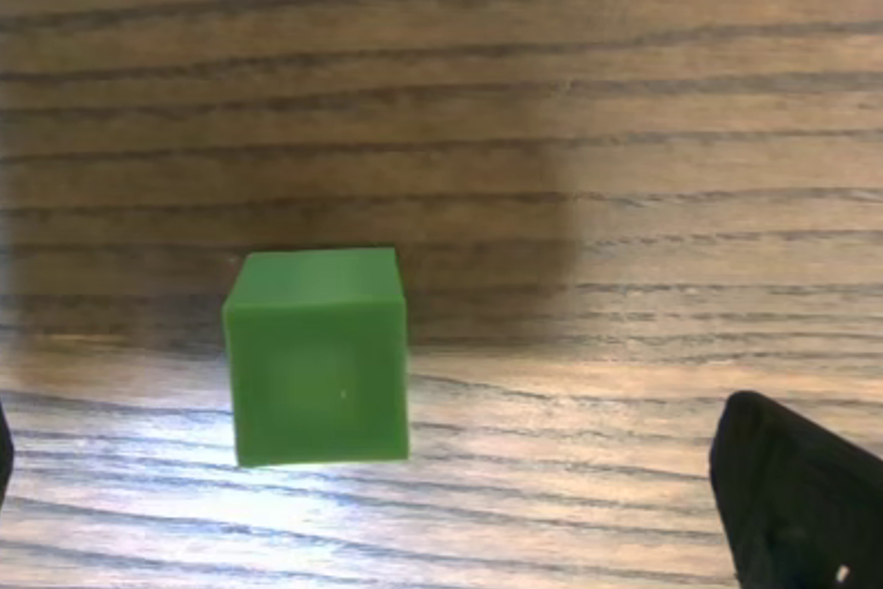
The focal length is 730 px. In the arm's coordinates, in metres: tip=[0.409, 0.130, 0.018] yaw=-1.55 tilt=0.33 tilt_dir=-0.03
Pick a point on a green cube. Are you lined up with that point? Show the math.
Green cube: at (315, 353)
Going straight down, the gripper lands at: (357, 403)
Error right in the picture ≈ -0.006 m
Error up in the picture ≈ 0.008 m
Picture right, in the arm's axes = (cos(yaw), sin(yaw)) = (cos(-1.55), sin(-1.55)) = (0.021, -1.000)
Picture up, in the arm's axes = (-sin(yaw), cos(yaw)) = (1.000, 0.021)
Move = error right × picture right + error up × picture up = -0.006 × (0.021, -1.000) + 0.008 × (1.000, 0.021) = (0.008, 0.006) m
New position = tip + move = (0.409, 0.130) + (0.008, 0.006) = (0.417, 0.136) m
Length of the move = √(0.008² + 0.006²) = 0.010 m
Lined up (within 0.02 m)? 0.010 < 0.02, so yes
